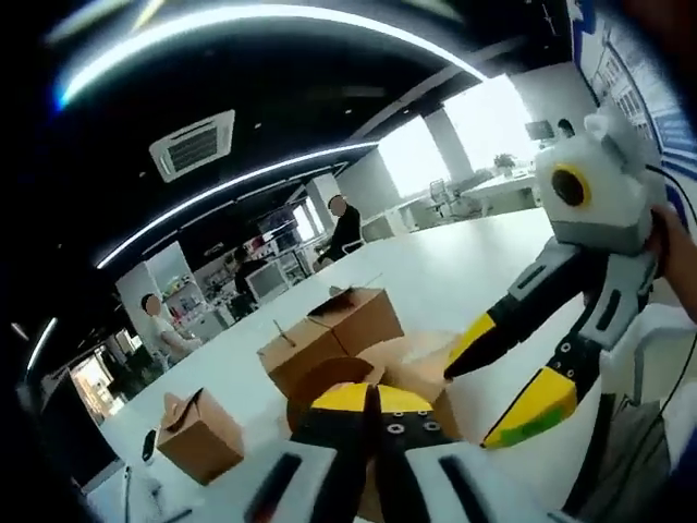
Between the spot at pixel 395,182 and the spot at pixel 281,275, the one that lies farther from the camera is the spot at pixel 395,182.
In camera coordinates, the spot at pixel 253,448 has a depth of 0.21 meters.
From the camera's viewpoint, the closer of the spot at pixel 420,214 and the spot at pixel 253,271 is the spot at pixel 253,271.
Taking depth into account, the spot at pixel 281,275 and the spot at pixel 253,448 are 2.50 meters apart.
